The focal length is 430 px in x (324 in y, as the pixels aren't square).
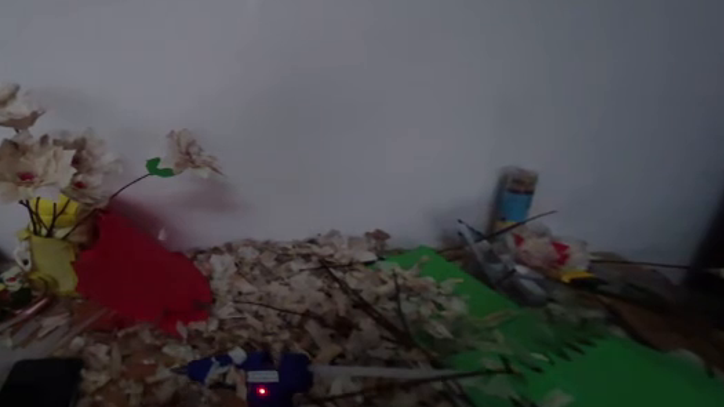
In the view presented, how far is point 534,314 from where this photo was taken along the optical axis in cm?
62.5

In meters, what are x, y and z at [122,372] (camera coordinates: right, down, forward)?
(-0.240, 0.234, 0.423)

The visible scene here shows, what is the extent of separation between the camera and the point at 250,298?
55.3 centimetres

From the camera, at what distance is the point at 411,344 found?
0.527 metres

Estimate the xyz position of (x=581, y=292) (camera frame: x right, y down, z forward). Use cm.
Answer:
(26.1, 14.6, 71.9)

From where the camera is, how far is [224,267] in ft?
1.959

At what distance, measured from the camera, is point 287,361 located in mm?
344

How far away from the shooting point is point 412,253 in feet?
2.274

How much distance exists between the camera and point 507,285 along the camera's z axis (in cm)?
68.1

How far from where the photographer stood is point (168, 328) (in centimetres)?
46.1

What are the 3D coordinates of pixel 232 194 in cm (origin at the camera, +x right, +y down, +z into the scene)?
(-19.0, -1.4, 63.7)

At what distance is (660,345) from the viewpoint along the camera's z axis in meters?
0.616
